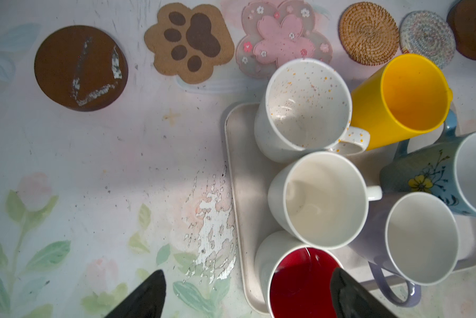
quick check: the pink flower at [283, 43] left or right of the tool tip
right

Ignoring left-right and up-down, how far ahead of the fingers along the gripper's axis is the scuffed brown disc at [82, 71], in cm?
20

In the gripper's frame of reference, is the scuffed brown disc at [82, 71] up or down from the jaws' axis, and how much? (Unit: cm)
up by 9

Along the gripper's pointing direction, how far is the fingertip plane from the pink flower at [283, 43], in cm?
27

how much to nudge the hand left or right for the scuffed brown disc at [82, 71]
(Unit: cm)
left by 22

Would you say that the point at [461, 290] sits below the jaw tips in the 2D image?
yes

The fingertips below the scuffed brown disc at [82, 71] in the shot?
yes

